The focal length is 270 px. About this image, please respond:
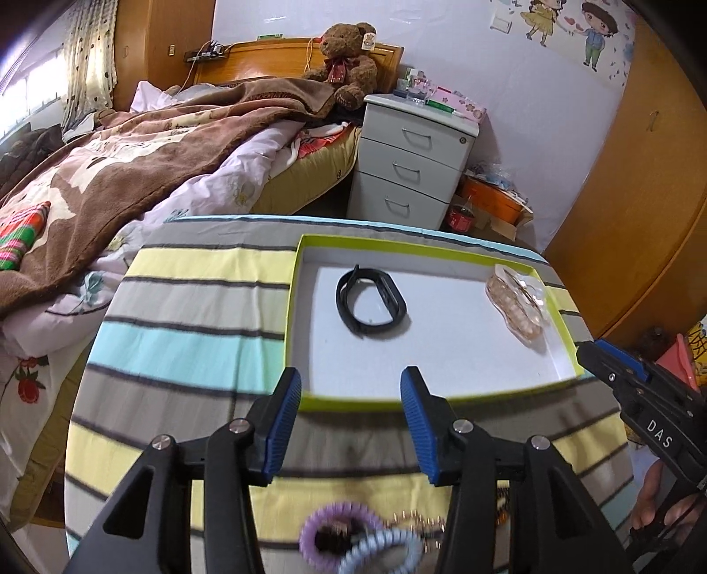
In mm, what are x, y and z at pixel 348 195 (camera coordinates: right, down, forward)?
(-5, -467, 1106)

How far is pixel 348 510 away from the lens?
123 millimetres

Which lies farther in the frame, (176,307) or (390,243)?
(390,243)

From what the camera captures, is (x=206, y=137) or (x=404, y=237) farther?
(x=206, y=137)

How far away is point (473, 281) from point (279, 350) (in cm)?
22.1

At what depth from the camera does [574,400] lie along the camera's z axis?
0.673ft

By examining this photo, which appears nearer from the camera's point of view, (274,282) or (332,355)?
(332,355)

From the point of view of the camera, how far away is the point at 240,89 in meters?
0.802

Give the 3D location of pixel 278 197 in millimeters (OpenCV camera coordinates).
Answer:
(-193, -290, 684)

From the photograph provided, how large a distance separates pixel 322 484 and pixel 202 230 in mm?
284

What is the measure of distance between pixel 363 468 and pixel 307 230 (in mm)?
243

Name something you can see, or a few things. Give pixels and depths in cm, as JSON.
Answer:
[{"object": "striped bench", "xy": [186, 309], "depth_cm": 20.7}]

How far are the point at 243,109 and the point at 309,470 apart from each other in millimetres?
1001

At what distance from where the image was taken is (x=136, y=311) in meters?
0.194

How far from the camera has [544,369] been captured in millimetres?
224

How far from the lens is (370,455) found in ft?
0.528

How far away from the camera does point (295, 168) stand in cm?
70.4

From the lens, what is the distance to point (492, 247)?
1.137ft
